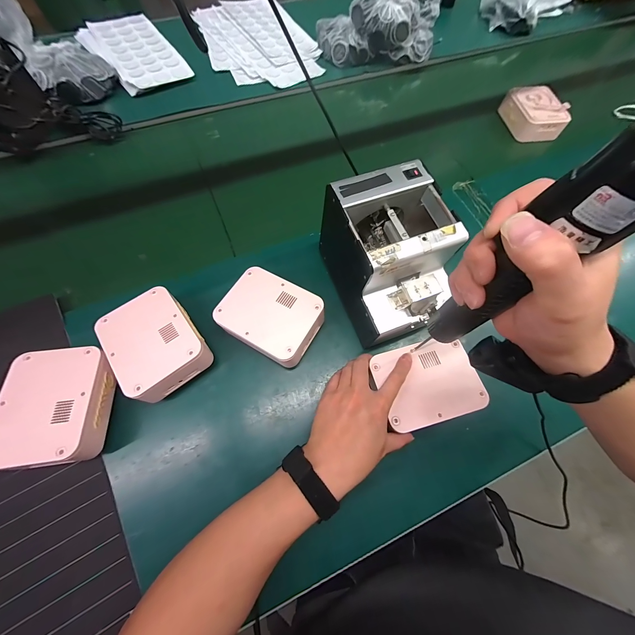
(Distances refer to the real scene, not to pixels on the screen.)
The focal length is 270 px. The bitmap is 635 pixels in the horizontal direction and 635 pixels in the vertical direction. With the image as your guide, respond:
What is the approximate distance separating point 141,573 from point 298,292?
0.358 m

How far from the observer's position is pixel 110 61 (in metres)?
0.617

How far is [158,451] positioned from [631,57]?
175.1 cm

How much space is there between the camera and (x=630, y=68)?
2.925 ft

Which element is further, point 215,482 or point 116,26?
point 116,26

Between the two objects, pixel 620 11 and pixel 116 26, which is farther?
pixel 620 11

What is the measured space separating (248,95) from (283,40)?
22.4cm

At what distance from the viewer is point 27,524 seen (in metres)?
0.330

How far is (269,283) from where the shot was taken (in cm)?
37.3

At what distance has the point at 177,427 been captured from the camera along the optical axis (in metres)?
0.357

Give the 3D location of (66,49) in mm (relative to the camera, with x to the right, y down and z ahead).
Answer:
(-521, -557, 560)

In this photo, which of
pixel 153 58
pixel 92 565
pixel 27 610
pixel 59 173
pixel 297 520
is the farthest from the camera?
pixel 153 58

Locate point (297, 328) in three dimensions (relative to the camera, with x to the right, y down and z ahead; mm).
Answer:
(-26, 14, 345)

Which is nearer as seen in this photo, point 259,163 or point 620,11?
point 259,163

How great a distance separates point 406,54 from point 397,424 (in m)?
0.851

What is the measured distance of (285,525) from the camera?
9.76 inches

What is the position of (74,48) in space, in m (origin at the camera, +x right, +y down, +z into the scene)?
(-0.513, -0.569, 0.570)

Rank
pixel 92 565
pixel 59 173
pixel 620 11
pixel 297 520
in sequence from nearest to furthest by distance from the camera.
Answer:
pixel 297 520 < pixel 92 565 < pixel 59 173 < pixel 620 11

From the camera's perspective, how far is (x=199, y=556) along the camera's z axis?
24.1 centimetres

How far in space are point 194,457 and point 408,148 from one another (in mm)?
672

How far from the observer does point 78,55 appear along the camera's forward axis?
0.568 m

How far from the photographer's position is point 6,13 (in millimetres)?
575

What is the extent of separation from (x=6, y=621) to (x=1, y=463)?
6.76 inches
